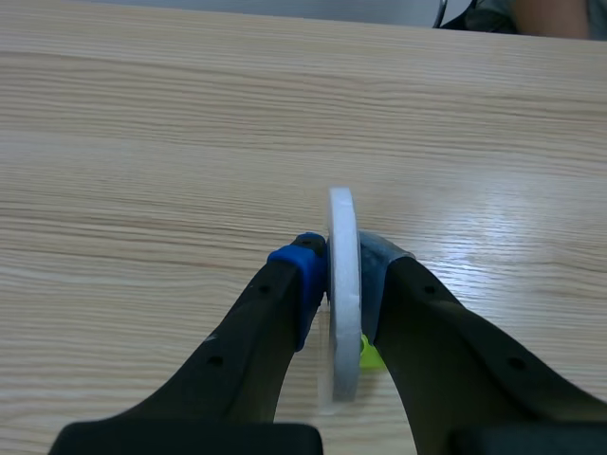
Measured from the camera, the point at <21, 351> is 186 millimeters away.
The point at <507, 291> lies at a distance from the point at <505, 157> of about 97 millimeters.
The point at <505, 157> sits 249 millimeters from the camera.
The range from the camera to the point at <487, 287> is 206 millimeters.
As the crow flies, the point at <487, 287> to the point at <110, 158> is 245 millimeters.
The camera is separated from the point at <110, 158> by 243 millimeters.
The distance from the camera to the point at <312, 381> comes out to 181 millimeters.
